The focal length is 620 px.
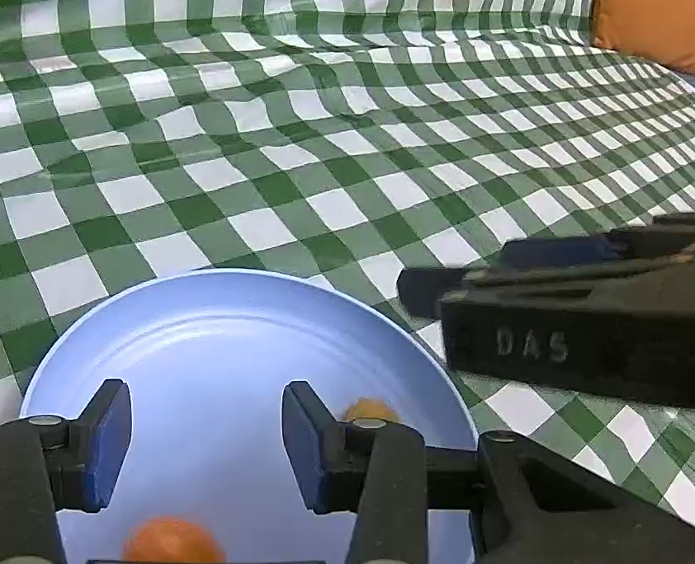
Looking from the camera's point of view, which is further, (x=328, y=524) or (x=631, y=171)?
(x=631, y=171)

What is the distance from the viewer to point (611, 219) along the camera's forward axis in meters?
0.530

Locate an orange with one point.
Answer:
[174,538]

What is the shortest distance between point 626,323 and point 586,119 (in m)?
0.658

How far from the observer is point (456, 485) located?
0.098 m

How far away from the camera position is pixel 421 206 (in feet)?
1.460

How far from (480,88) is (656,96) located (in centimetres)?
43.8

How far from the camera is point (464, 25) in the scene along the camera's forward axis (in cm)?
76.4

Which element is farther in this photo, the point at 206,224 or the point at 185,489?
the point at 206,224

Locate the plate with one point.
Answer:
[226,321]

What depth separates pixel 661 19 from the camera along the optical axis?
99.4 cm

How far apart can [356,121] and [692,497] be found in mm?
387

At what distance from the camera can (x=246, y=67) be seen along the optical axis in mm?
503

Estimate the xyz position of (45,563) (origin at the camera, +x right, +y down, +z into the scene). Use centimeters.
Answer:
(-3.2, 3.3, 5.8)

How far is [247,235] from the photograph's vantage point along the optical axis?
14.47 inches

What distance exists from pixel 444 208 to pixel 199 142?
186mm

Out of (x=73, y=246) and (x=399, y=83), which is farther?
(x=399, y=83)

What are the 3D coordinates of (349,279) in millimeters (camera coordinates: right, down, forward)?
(1, -2, 374)

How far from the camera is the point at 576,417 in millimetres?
340
